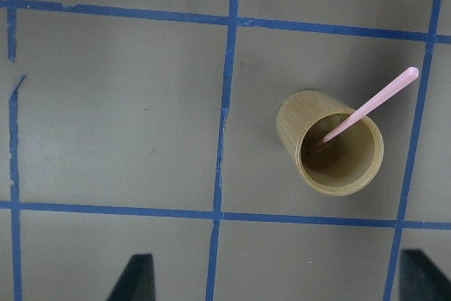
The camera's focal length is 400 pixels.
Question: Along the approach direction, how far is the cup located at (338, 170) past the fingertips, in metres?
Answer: I'd say 0.259 metres.

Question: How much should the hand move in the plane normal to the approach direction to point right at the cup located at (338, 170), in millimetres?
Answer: It's 85 millimetres to the right and 29 millimetres down in the gripper's frame.

